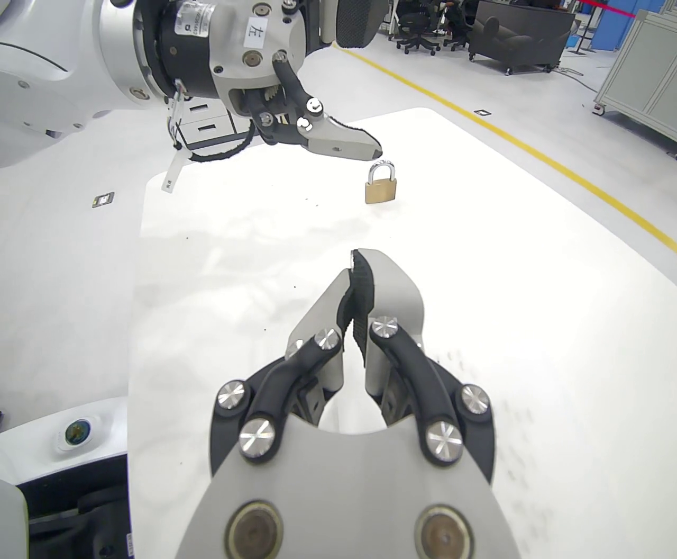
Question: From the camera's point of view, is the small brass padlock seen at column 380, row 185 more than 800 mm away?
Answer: no

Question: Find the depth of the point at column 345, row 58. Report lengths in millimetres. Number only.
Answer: 3310

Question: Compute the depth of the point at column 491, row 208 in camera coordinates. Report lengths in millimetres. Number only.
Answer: 351

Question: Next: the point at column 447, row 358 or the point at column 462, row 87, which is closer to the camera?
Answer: point at column 447, row 358

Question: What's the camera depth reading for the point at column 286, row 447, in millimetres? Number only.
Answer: 57

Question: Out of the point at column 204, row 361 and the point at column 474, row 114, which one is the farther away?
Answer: point at column 474, row 114

